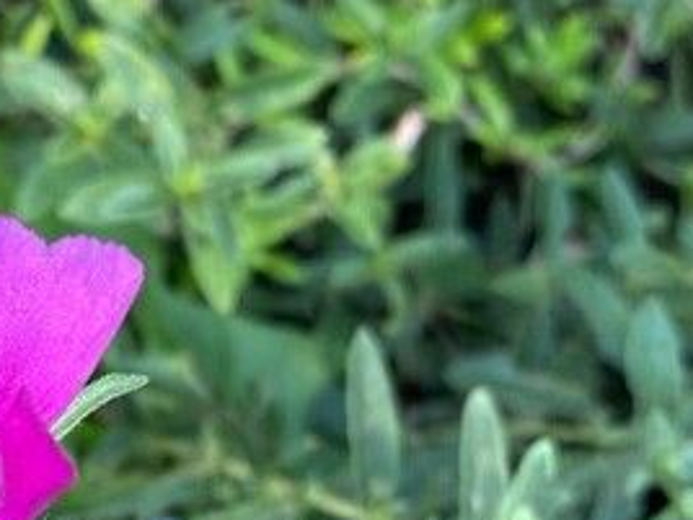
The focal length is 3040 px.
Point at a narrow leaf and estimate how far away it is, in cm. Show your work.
Position in the image: (371, 420)
Endpoints: (363, 329), (381, 498)
Apparent size = √((381 - 363)² + (498 - 329)²) = 170 px
Physical size ≈ 2.0 cm
Depth = focal length × physical size / apparent size = 3040 × 2.0 / 170 = 35.8 cm
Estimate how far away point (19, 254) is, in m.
0.259
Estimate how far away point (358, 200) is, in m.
0.388
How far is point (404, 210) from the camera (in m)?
0.436
